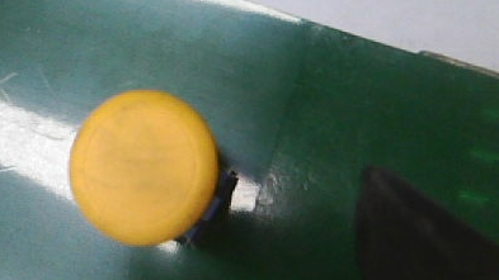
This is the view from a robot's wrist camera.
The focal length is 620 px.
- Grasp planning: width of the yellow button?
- 3.6 centimeters
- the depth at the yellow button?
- 15.1 centimeters
